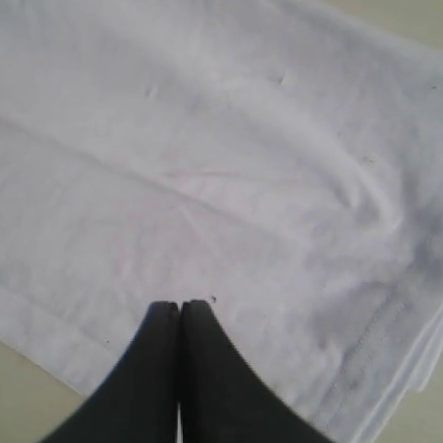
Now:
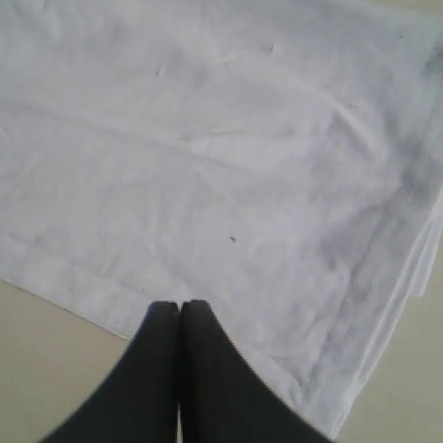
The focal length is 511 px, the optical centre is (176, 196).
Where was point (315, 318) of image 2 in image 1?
[295, 401]
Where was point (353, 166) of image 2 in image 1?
[359, 232]
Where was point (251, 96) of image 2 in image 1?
[252, 134]
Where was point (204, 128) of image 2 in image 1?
[195, 166]
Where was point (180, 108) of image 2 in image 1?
[170, 139]
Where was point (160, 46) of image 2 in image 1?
[155, 63]
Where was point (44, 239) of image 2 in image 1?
[1, 272]
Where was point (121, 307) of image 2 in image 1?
[79, 359]
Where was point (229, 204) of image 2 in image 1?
[213, 257]
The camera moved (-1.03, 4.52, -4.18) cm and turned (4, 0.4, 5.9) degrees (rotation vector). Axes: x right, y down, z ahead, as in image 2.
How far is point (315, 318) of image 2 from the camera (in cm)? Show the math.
In image 1: (295, 401)
Lens distortion: small
Corrected for the turn = (295, 401) rotated by (-4, -0.4, -5.9) degrees = (318, 429)
Shift in y = 429 - 318 = 111 px
Pixels from centre = 429 - 196 = 233 px
Depth = (focal length · move down - pixels from centre · move ahead) / shift = (511 · 4.52 - 233 · (-4.18)) / 111 = (2309.72 - (-973.94)) / 111 = 3283.66 / 111 = 29.6 cm
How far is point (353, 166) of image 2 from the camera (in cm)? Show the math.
In image 1: (359, 232)
Lens distortion: small
Corrected for the turn = (359, 232) rotated by (-4, -0.4, -5.9) degrees = (361, 249)
Shift in y = 249 - 166 = 83 px
Pixels from centre = 249 - 196 = 53 px
Depth = (focal length · move down - pixels from centre · move ahead) / shift = (511 · 4.52 - 53 · (-4.18)) / 83 = (2309.72 - (-221.54)) / 83 = 2531.26 / 83 = 30.5 cm
